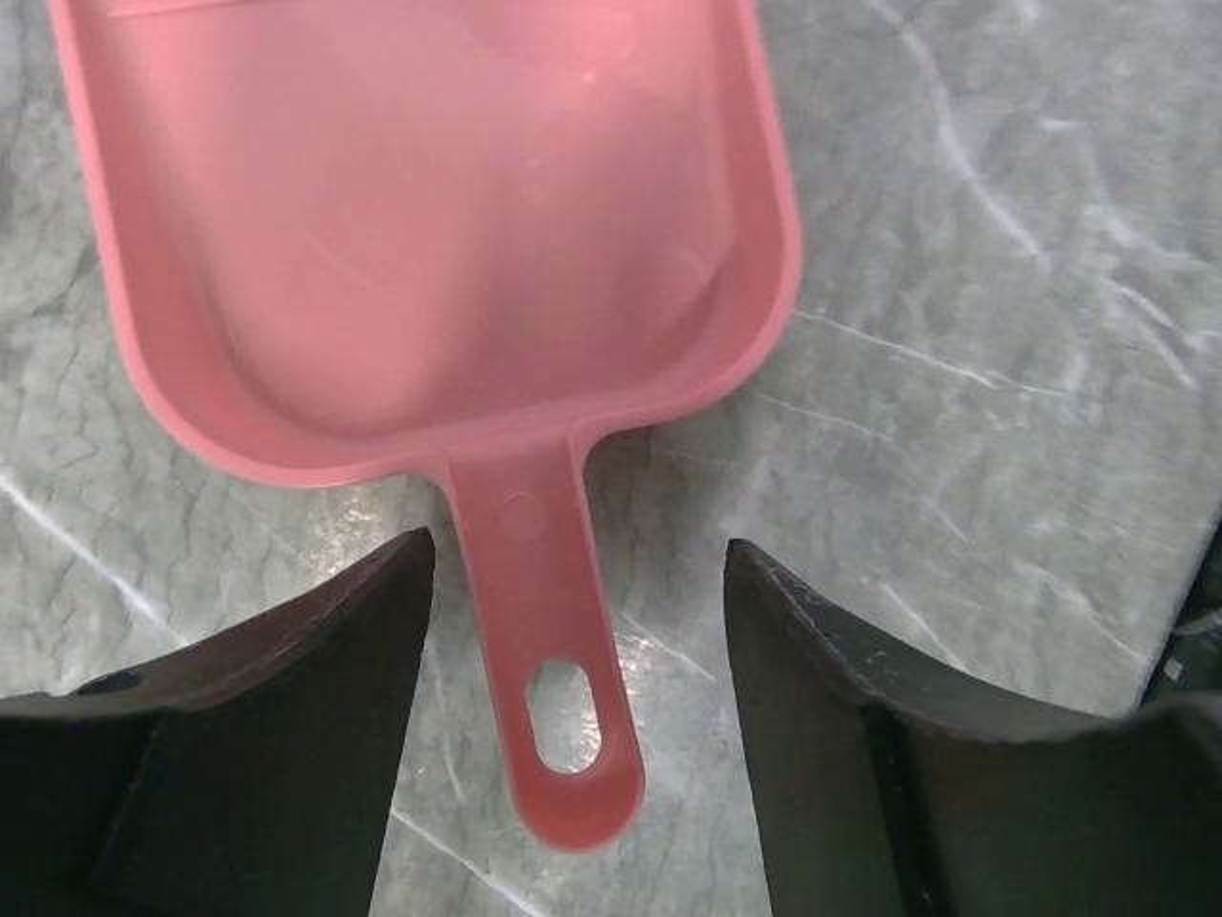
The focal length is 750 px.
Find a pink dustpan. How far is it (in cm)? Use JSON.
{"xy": [447, 239], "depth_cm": 17.4}
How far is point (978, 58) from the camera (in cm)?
18.6
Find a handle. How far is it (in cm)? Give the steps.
Pixel: (520, 505)
Edges: (510, 443), (587, 848)
Span in the image = sqrt((587 - 510)^2 + (848 - 443)^2) = 412 px
Actual span ≈ 8.1 cm
Depth = focal length * actual span / span in the image = 750 * 8.1 / 412 = 14.7 cm
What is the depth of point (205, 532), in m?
0.17
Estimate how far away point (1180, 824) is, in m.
0.04
